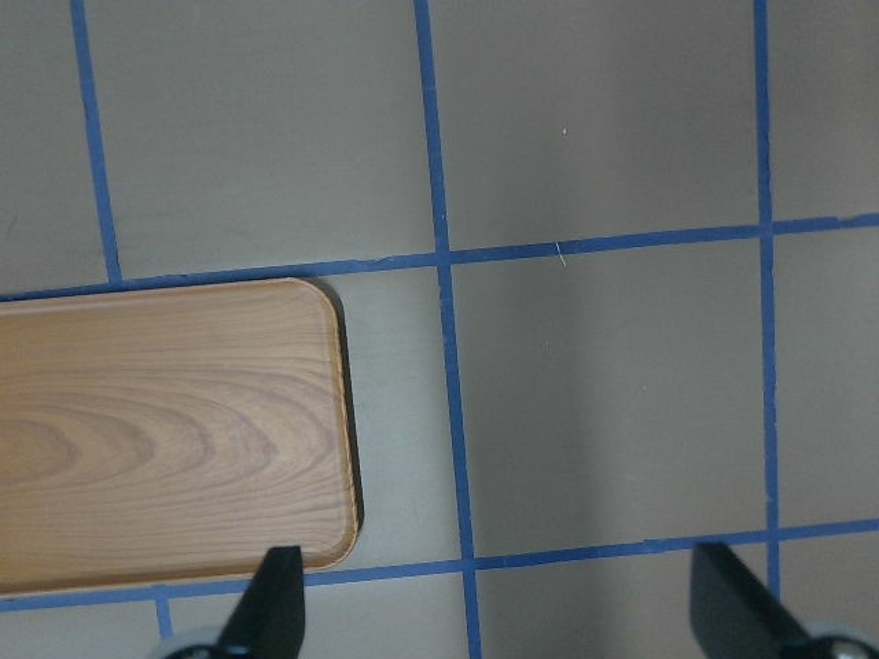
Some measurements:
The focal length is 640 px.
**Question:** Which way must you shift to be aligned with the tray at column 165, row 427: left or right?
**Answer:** left

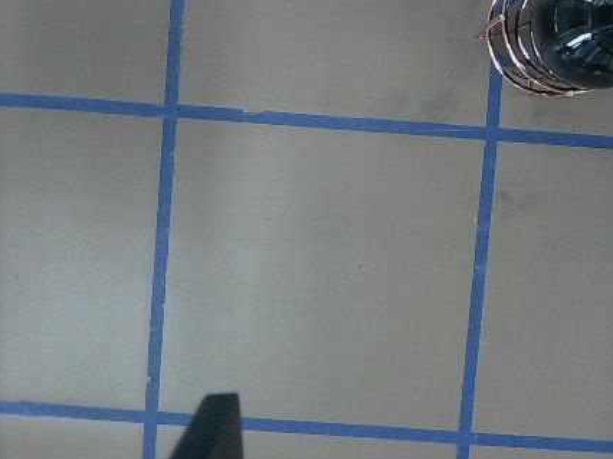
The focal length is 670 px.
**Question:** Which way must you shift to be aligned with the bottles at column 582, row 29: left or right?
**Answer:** right

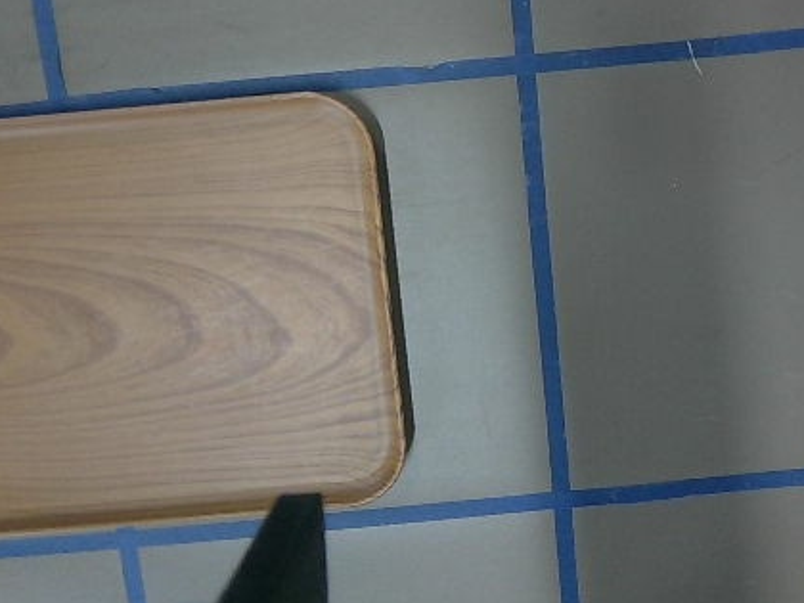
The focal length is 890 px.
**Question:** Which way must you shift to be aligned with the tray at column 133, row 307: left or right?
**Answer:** left

